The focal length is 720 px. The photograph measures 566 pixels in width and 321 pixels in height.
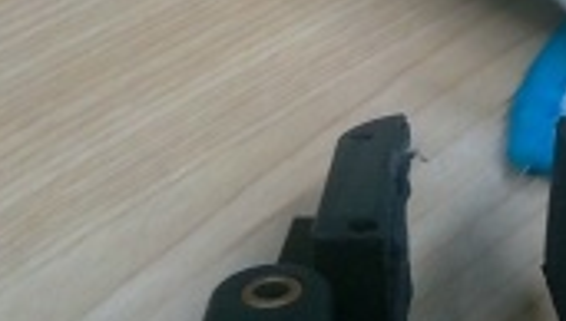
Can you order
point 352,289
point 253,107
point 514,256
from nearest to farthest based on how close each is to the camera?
point 352,289, point 514,256, point 253,107

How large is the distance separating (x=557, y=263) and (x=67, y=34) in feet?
0.348

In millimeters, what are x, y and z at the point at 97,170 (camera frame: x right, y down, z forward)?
(-32, 2, 134)

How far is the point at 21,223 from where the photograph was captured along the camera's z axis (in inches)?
5.16

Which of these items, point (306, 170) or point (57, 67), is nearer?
point (306, 170)

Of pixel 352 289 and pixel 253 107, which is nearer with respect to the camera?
pixel 352 289

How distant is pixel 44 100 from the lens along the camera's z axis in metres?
0.144

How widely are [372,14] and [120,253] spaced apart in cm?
6.5

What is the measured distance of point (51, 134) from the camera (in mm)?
140

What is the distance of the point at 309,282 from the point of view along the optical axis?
2.75 inches

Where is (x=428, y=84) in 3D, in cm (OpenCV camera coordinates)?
(2.8, -1.4, 13.3)

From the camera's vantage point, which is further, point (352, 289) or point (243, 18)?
point (243, 18)

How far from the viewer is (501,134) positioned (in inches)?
4.93

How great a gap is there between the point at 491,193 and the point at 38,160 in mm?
80

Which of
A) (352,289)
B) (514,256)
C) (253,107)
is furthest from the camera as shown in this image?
(253,107)

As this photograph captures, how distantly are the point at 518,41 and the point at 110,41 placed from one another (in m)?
0.080

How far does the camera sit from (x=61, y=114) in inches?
5.58

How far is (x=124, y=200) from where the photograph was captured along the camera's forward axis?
130 mm

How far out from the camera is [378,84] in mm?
135

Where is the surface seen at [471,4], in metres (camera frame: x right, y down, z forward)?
(0.038, -0.032, 0.142)

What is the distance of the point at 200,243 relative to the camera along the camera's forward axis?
12.4 centimetres

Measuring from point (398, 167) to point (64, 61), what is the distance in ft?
0.279
